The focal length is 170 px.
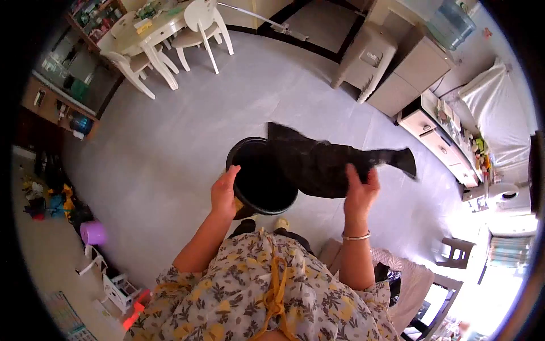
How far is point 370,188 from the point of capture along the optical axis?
0.296 m

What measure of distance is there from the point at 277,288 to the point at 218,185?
27.6 cm

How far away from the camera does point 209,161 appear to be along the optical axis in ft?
4.216

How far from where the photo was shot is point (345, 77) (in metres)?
1.209

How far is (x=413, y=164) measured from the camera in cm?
27.1

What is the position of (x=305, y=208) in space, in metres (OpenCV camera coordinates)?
(0.237, 0.276, 1.414)

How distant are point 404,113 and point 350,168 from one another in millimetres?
1486

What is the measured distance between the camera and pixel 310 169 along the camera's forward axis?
389 mm

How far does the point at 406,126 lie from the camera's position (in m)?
1.303

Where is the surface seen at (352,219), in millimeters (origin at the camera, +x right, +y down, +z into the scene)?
(147, 86, 309)

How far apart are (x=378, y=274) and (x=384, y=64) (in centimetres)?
145.0

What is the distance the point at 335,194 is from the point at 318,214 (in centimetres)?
100.3

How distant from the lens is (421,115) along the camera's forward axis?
1.100m

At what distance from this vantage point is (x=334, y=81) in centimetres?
135.6

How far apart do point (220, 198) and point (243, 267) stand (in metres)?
0.178

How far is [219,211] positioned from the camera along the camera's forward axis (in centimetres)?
35.1

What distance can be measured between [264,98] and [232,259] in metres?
1.423

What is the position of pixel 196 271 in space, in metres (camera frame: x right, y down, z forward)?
(-0.158, 0.189, 0.278)
